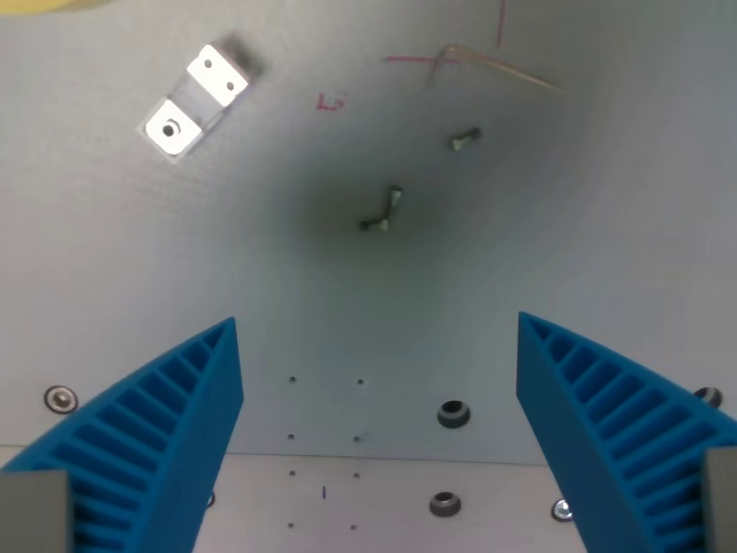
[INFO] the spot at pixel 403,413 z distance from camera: 38.5 cm
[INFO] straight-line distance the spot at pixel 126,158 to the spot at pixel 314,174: 8.7 cm
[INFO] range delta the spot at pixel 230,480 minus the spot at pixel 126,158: 7.4 cm
